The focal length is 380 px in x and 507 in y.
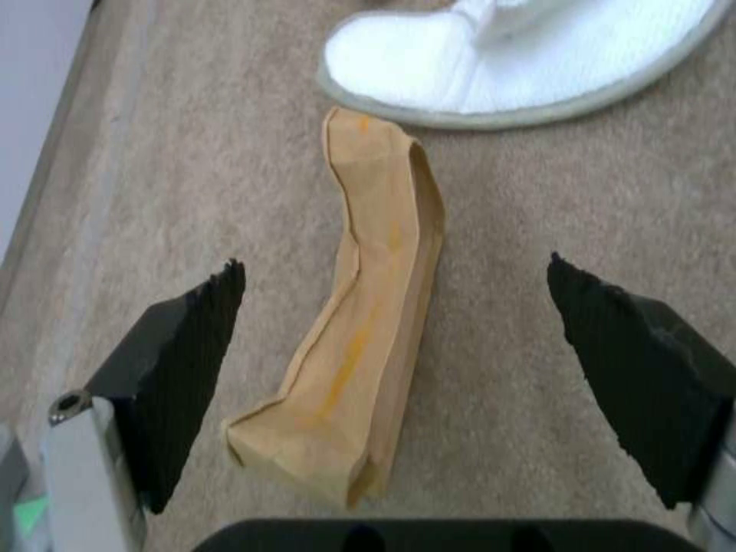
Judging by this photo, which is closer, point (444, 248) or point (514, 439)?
point (514, 439)

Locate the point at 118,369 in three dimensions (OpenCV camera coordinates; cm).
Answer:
(-5.4, 1.5, 8.0)

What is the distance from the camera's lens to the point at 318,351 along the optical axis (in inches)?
7.62

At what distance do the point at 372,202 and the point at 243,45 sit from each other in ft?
1.215

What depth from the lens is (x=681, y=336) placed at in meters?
0.083

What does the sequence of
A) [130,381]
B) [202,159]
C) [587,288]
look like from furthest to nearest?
[202,159] → [587,288] → [130,381]

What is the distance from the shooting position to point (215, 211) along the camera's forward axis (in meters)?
0.385

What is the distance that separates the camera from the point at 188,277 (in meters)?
0.371

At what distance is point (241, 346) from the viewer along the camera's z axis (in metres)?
0.308

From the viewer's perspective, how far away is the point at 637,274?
0.623ft

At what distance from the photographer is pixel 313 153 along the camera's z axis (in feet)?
1.114

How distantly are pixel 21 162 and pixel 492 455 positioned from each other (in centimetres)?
82.5

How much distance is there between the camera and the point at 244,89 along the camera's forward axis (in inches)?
17.05

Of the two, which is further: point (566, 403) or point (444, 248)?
point (444, 248)

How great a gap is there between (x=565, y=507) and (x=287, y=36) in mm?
422

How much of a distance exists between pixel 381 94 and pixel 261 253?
145 mm

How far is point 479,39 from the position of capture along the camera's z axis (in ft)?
0.816

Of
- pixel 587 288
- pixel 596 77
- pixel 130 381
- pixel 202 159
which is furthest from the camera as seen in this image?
pixel 202 159

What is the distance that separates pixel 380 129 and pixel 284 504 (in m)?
0.186

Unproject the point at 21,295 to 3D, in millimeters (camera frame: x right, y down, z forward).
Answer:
(-517, 21, 552)

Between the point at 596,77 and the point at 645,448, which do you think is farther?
the point at 596,77

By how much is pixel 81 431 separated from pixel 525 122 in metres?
0.245

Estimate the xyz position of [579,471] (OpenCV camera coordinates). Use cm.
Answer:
(10.0, 7.0, 17.7)
